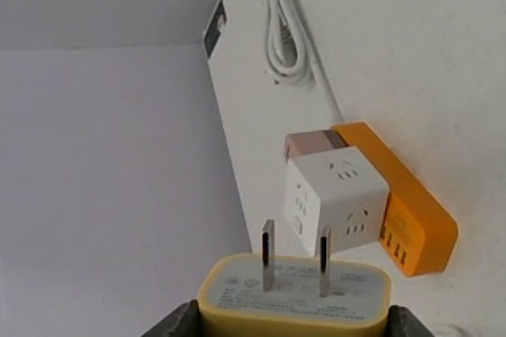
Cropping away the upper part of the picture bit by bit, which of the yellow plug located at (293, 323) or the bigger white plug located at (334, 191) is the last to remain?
the yellow plug
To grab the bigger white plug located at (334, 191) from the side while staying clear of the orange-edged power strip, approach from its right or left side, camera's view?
left
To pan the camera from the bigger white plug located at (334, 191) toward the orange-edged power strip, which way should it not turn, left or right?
left
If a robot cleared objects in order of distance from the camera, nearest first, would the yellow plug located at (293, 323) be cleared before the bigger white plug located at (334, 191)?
yes
